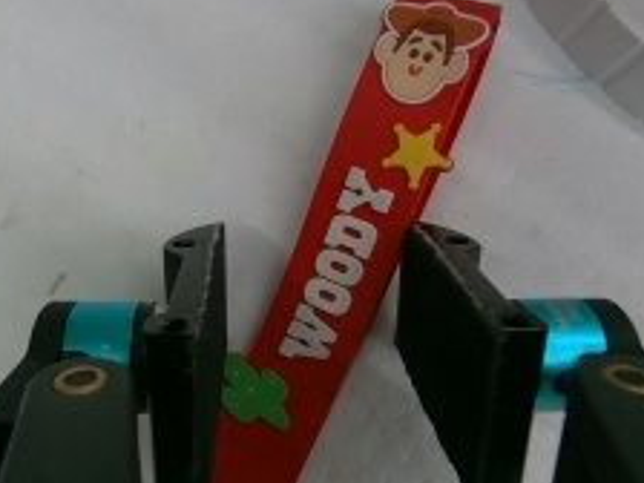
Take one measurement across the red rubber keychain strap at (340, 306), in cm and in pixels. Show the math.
Actual size: about 1.4 cm
Opposite edges: (284, 281), (373, 321)
Size in pixels = sqrt((373 - 284)^2 + (321 - 281)^2) = 98 px
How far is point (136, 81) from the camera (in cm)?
11.6
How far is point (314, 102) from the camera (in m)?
0.114
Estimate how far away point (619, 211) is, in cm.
11.0
